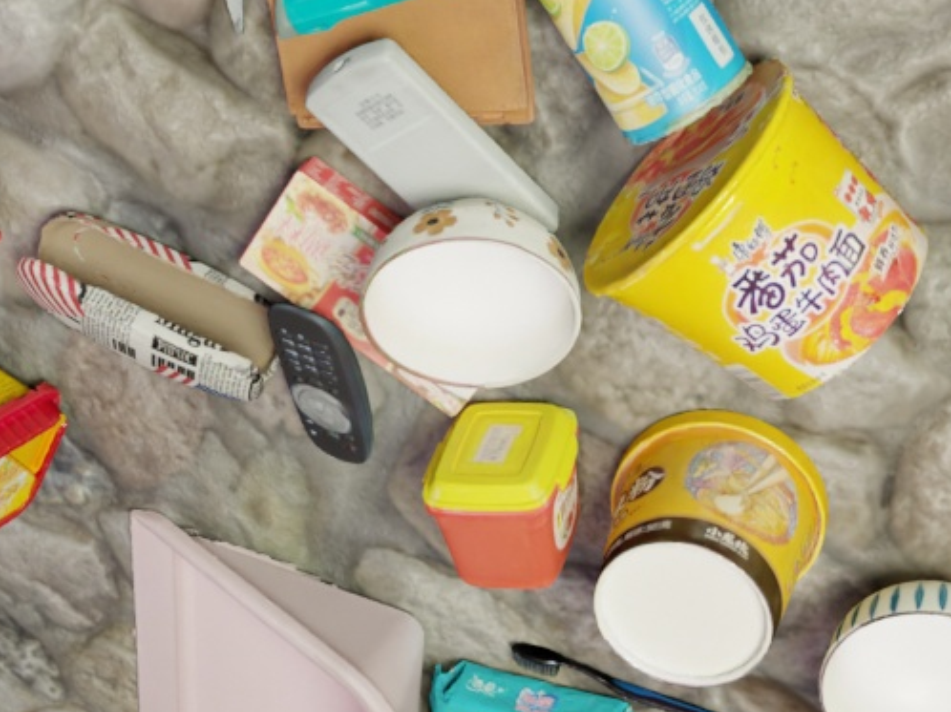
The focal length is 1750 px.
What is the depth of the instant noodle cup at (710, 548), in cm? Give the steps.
Endpoints: (710, 409), (710, 686)
Actual size: about 14.9 cm
Size in pixels = 686 - 409 = 277 px
Distance from the camera = focal length * actual size / size in pixels = 1750 * 14.9 / 277 = 94.1 cm
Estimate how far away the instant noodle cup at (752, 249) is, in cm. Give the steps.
Endpoints: (659, 141), (850, 366)
Actual size: about 14.1 cm
Size in pixels = sqrt((850 - 659)^2 + (366 - 141)^2) = 295 px
Distance from the camera = focal length * actual size / size in pixels = 1750 * 14.1 / 295 = 83.6 cm
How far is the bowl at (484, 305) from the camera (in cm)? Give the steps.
Endpoints: (362, 293), (581, 293)
Actual size: about 11.4 cm
Size in pixels = 581 - 362 = 219 px
Distance from the camera = focal length * actual size / size in pixels = 1750 * 11.4 / 219 = 91.1 cm
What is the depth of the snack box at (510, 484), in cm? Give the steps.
Endpoints: (501, 401), (501, 588)
Actual size: about 10.5 cm
Size in pixels = 588 - 401 = 187 px
Distance from the camera = focal length * actual size / size in pixels = 1750 * 10.5 / 187 = 98.3 cm
